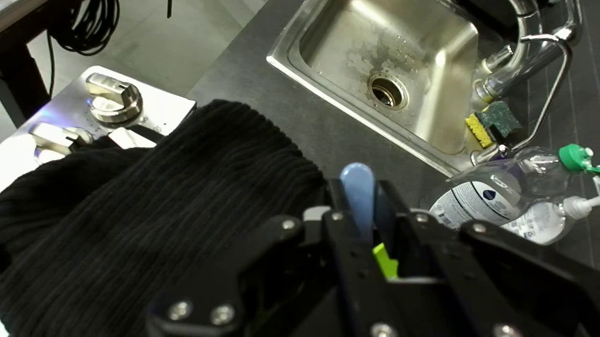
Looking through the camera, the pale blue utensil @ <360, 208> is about 0.159 m away.
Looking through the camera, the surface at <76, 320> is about 0.188 m away.
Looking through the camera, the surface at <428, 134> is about 0.771 m away.
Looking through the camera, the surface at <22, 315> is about 0.191 m away.
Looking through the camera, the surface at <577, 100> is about 0.671 m away.
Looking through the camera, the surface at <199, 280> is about 0.091 m away.
